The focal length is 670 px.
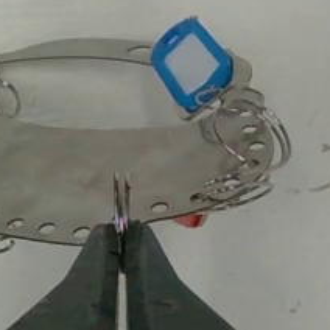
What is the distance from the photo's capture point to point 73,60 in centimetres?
28.7

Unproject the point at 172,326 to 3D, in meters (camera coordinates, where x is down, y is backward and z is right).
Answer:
(0.021, -0.090, 0.001)

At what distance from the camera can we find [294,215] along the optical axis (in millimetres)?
297

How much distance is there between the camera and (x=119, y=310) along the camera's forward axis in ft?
0.336

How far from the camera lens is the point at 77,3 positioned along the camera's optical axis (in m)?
0.289

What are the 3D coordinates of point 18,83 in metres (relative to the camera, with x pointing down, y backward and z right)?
(-0.035, -0.283, -0.063)

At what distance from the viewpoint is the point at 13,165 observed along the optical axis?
6.80 inches

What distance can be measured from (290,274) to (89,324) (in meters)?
0.216

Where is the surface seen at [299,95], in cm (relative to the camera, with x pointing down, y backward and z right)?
(-3.1, -30.1, 5.9)

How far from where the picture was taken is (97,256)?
0.122 m

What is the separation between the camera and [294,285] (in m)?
0.295

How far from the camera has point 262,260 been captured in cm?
29.3

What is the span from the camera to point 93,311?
0.094 metres
